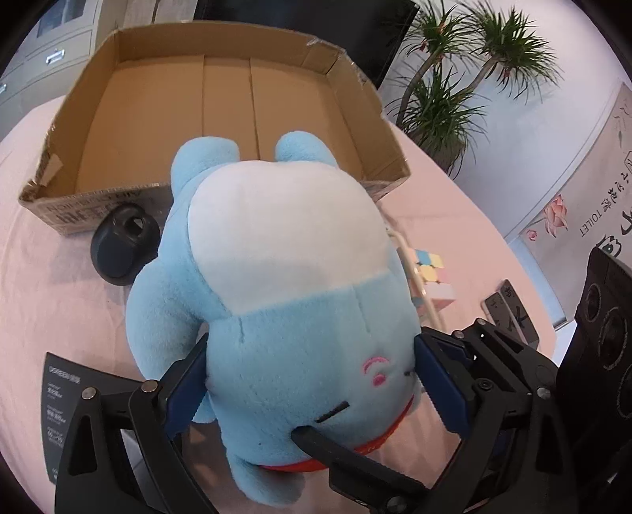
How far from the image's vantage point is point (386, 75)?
3.859 ft

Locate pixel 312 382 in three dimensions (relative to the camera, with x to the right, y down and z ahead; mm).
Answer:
(-1, 49, 89)

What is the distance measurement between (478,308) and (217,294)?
36.6 centimetres

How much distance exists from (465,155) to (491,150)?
21.1cm

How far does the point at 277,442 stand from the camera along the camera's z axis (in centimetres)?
8.7

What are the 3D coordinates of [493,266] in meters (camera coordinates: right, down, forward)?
(0.365, 0.009, 0.394)

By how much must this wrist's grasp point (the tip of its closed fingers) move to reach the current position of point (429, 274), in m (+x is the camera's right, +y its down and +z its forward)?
(0.114, -0.022, 0.088)

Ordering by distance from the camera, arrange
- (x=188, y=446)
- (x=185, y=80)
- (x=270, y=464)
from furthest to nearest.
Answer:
(x=185, y=80), (x=188, y=446), (x=270, y=464)

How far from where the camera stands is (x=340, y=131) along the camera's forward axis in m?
0.359

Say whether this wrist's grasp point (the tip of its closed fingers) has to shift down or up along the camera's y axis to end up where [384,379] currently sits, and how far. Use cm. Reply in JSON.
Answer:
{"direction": "down", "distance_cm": 2.0}

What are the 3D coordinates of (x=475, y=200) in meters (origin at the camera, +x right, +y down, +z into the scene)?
(1.161, -0.441, 1.418)

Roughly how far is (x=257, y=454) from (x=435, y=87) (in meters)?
1.572

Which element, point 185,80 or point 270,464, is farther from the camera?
point 185,80

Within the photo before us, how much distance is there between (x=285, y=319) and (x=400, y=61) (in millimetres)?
1702

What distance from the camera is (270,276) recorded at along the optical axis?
0.094m

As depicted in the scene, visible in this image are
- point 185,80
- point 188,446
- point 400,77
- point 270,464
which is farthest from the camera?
point 400,77

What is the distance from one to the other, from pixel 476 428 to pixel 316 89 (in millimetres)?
491

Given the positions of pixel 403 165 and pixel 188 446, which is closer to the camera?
pixel 188 446

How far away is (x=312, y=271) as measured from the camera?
0.097m

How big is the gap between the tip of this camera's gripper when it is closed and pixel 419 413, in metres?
0.165

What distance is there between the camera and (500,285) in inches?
14.41

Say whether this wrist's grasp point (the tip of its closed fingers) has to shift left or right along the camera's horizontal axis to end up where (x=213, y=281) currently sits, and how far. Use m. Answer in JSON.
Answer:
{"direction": "left", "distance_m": 0.040}

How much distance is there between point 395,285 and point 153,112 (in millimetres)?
340

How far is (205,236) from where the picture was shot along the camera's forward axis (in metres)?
0.088

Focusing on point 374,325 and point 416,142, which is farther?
point 416,142

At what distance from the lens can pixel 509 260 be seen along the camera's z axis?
448 mm

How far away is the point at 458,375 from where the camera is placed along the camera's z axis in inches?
2.80
